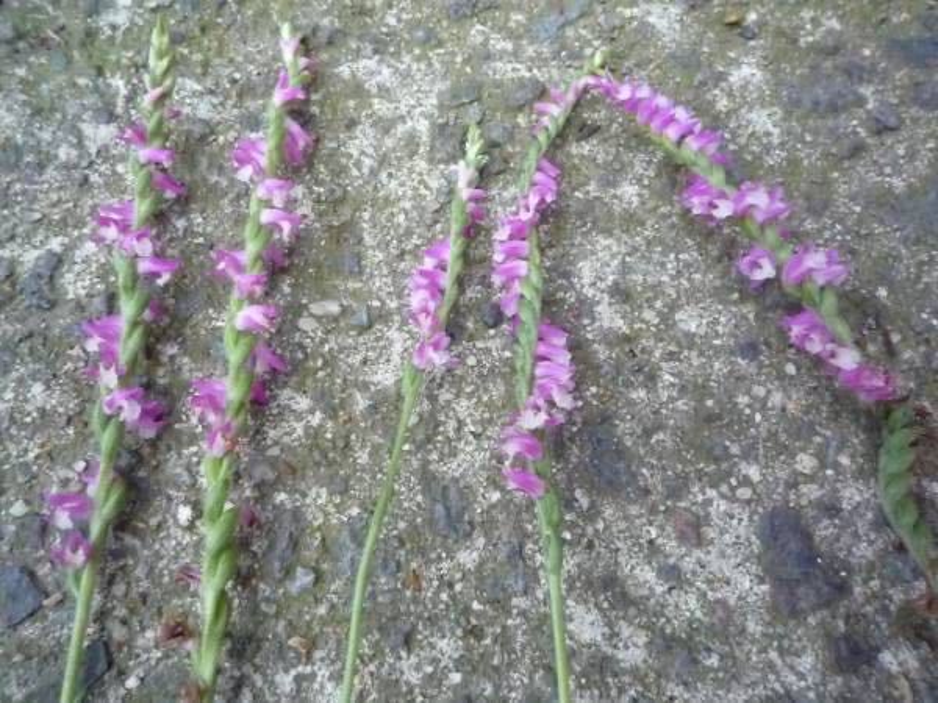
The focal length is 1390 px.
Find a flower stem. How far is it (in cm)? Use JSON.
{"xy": [130, 363], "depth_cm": 22.8}
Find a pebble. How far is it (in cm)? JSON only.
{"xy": [796, 566], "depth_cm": 22.0}
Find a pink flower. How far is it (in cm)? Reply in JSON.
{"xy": [815, 266], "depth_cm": 23.3}
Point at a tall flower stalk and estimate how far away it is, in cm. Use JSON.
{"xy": [796, 283], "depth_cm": 23.6}
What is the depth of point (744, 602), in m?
0.218
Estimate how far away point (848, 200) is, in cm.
25.3
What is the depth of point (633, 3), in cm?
28.2
